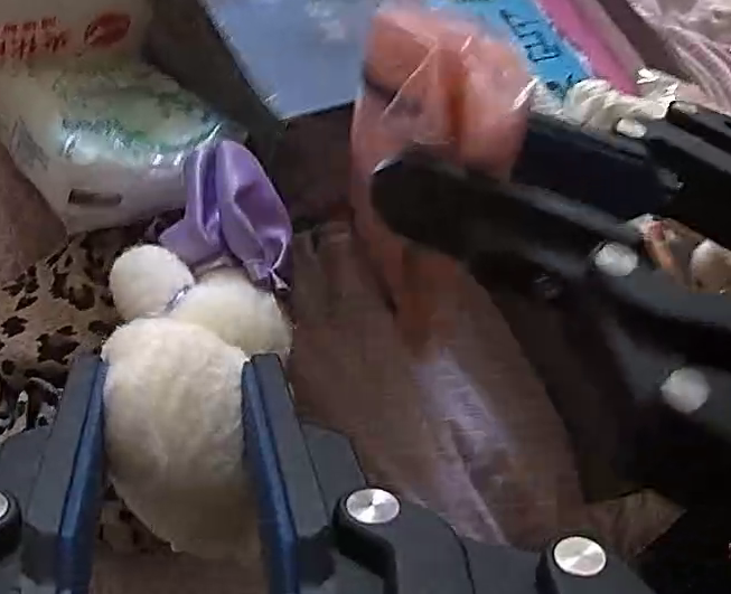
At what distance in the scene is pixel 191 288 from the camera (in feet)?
0.470

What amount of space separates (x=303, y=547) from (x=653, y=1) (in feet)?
1.559

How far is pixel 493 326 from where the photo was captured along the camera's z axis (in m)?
0.255

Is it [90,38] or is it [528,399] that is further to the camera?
[528,399]

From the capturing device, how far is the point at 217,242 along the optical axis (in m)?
0.149

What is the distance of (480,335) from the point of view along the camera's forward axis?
9.88 inches

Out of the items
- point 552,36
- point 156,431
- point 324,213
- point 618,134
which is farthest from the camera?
point 552,36

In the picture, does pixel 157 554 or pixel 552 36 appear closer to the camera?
pixel 157 554

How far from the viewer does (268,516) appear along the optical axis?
0.090m

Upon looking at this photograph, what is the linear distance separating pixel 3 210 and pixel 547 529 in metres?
0.212

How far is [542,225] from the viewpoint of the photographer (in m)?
0.124

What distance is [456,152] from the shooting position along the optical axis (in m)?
0.128

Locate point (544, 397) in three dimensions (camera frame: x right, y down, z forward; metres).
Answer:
(0.068, 0.038, 0.252)

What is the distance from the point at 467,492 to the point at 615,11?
0.323 m

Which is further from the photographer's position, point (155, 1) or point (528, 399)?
point (528, 399)

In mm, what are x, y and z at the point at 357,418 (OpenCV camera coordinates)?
(-1, 38, 211)

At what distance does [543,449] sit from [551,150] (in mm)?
131

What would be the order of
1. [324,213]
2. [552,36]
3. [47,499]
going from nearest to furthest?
[47,499]
[324,213]
[552,36]

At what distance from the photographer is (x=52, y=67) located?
18.4cm

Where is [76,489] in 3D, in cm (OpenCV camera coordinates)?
(-3.7, 2.7, 8.4)

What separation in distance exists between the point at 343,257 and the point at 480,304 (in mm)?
55

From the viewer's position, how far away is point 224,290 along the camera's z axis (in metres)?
0.143

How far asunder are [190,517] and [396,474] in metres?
0.100
